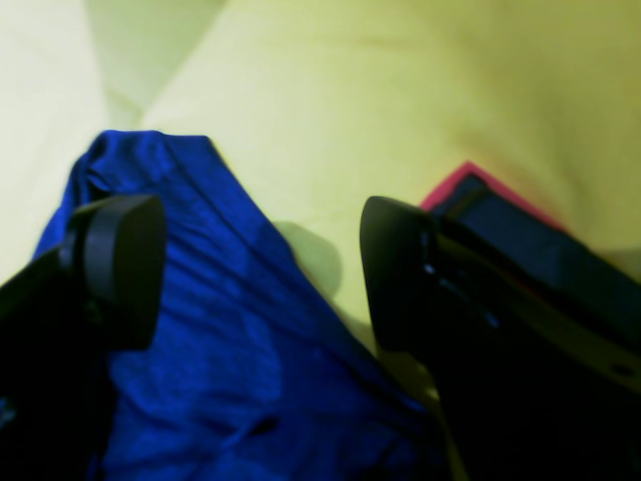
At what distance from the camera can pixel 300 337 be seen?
15.1 cm

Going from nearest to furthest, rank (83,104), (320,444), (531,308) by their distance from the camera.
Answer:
(531,308)
(320,444)
(83,104)

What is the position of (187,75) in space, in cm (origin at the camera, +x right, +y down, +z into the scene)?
(-7.0, -8.6, 18.5)

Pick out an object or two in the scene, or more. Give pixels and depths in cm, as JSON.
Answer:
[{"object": "shirt", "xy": [227, 313], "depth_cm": 16.2}]

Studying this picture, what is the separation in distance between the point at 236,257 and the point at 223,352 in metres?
0.043

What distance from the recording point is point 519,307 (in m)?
0.066

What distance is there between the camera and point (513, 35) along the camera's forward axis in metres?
0.144

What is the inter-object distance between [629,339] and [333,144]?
114 millimetres

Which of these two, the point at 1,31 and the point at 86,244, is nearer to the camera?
the point at 86,244

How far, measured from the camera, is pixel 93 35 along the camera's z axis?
0.207 metres

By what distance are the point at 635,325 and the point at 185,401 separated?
163mm

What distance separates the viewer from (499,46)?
0.145 m

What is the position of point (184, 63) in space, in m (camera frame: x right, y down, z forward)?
(-0.072, -0.093, 0.186)

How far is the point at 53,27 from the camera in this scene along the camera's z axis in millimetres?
219

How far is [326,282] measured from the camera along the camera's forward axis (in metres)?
0.153

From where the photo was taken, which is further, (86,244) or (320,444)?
(320,444)

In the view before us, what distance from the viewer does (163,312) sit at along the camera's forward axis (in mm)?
170
